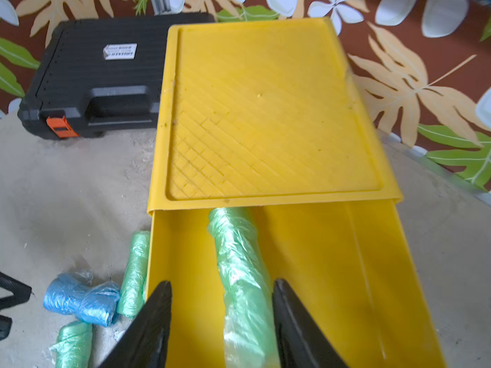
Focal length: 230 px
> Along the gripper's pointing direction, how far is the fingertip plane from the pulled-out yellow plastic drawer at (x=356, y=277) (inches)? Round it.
Approximately 3 inches.
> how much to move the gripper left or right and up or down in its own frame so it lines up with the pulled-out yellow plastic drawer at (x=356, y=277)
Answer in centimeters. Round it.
12 centimeters right and 9 centimeters down.
